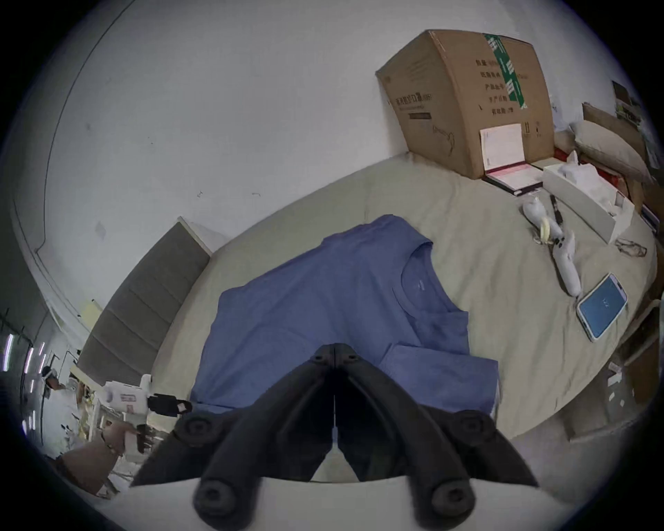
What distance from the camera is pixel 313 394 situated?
0.069 metres

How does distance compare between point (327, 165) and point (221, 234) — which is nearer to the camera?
point (327, 165)

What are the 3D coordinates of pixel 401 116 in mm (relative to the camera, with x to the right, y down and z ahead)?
(356, -765, 774)

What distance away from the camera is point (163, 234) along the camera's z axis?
46.14 inches

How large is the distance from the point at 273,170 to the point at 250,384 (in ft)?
3.447

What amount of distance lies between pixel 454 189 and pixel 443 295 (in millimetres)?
384

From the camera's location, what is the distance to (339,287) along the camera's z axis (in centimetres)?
41.6

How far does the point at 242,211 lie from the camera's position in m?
1.150

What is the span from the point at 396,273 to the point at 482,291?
0.168 m

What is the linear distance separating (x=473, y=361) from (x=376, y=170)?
91.5cm

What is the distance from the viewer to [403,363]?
24.9 centimetres

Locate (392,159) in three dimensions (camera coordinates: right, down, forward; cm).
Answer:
(32.6, -57.5, 92.9)

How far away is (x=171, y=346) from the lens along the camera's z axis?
61.8cm

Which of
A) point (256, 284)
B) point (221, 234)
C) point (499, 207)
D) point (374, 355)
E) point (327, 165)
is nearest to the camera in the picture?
point (374, 355)

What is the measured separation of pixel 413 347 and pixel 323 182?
1025mm

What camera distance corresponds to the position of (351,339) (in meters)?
0.317

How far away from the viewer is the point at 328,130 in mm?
887

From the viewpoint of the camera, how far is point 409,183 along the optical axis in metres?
0.632

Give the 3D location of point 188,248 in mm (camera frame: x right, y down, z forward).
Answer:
(-965, -117, 1094)

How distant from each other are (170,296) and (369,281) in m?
1.091

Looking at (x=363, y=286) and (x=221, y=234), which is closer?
(x=363, y=286)

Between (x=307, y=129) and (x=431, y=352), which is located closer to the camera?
(x=431, y=352)

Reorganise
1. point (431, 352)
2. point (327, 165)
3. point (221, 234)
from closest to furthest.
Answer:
point (431, 352) < point (327, 165) < point (221, 234)
